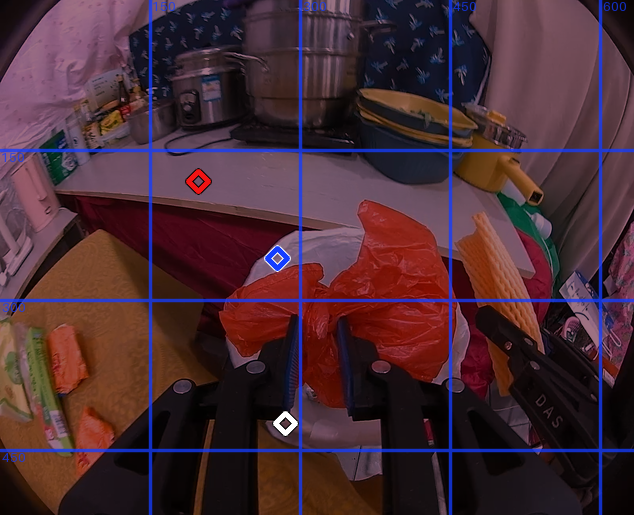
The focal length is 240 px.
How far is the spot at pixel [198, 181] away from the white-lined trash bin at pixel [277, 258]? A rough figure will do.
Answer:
243 mm
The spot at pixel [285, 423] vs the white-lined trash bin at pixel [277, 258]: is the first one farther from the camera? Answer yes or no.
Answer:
No
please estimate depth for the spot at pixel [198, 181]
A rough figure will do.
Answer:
388 mm
